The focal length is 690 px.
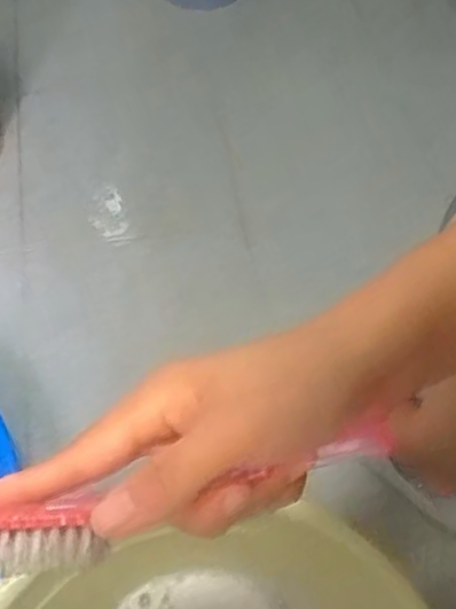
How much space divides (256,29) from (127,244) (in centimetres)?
49.9

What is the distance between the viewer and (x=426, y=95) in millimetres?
1182

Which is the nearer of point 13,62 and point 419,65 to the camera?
point 13,62

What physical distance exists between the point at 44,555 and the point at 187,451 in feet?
0.211

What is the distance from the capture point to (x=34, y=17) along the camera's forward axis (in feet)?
3.576

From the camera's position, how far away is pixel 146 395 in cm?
27.2

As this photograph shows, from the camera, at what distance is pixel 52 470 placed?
26.3cm

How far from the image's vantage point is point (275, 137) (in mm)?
1160

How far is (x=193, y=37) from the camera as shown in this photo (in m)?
1.149

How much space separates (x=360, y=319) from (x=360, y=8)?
3.486 ft

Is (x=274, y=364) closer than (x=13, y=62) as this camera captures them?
Yes

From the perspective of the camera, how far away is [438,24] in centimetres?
117.8

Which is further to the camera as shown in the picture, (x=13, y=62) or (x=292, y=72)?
(x=292, y=72)

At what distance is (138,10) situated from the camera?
3.756 ft

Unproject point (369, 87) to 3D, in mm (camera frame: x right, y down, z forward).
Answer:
(246, -377, 1174)

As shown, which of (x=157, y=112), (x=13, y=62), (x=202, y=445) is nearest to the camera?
(x=202, y=445)

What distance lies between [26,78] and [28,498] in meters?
0.936

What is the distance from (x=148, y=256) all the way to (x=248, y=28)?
1.648ft

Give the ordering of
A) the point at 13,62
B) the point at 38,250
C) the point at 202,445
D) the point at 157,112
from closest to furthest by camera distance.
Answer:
the point at 202,445
the point at 38,250
the point at 13,62
the point at 157,112

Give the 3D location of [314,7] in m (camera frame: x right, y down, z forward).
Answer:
(0.150, -0.514, 1.159)

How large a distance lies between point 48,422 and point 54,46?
66.0 cm

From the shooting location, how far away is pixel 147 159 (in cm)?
105.7

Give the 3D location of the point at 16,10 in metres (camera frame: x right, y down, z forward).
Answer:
(-0.326, -0.452, 1.033)
